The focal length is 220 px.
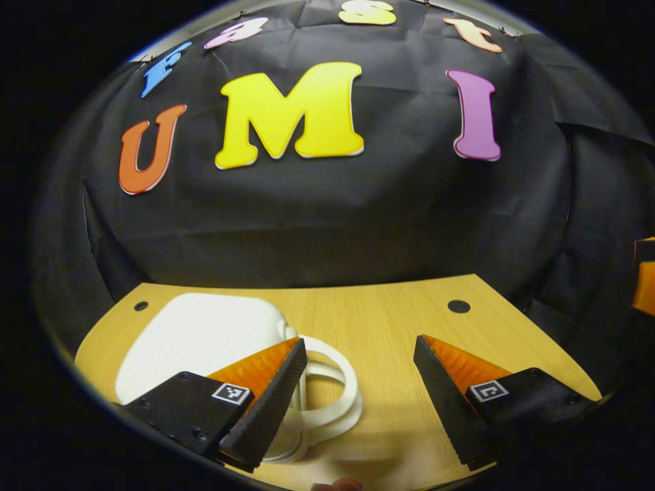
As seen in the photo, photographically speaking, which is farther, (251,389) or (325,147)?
(325,147)

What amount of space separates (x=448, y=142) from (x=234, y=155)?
48.9 cm

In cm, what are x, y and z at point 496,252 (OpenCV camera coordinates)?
(47.0, 2.2, 48.0)

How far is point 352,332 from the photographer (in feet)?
1.199

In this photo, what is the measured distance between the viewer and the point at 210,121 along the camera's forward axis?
1.322 ft

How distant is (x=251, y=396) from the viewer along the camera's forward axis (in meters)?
0.068

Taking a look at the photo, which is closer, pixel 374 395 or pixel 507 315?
pixel 374 395

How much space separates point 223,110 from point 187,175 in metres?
0.201

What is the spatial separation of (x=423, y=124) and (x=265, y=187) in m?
0.384

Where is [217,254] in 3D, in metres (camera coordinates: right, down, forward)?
(-0.282, 0.023, 0.510)

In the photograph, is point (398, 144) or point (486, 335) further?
point (398, 144)

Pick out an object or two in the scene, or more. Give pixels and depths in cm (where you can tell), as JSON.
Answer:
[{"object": "small white suitcase", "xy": [201, 334]}, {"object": "wooden table", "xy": [379, 320], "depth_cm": 39.1}]

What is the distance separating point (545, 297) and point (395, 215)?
0.586 meters

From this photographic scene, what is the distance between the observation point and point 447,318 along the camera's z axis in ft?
1.186

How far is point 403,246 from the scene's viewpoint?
489 mm

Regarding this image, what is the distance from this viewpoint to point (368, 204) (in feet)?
1.487

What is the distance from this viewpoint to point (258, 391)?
7.5 cm

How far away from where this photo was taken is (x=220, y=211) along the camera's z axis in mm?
470
